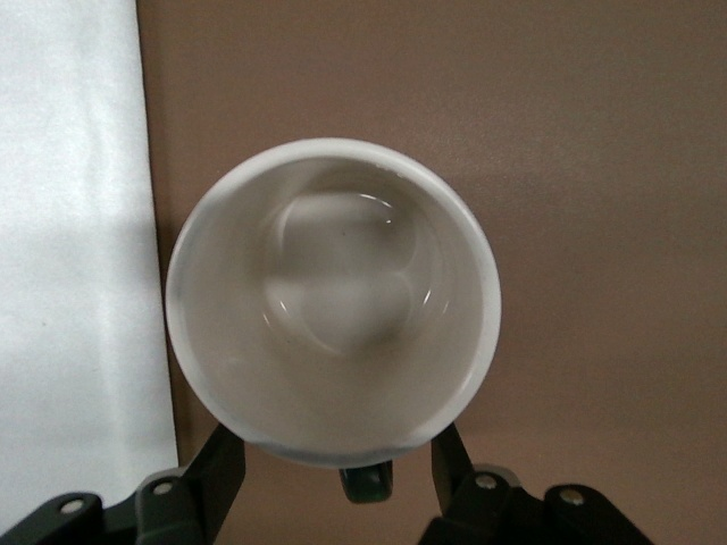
Relative to the camera, pixel (150, 87) sits at a depth of 200 mm.
Pixel (194, 516) sits 95 mm from the camera.
The distance from pixel (678, 328) to pixel (194, 516) is 218 mm.
Between pixel (708, 125) and pixel (473, 483), the one that lies farther from the camera is pixel (708, 125).
The camera sees pixel (102, 334) at a depth of 218 mm.
Along the camera's viewing axis, pixel (678, 328) is 206 mm out.
From the viewpoint of this photo, pixel (300, 246) is 208 mm away.
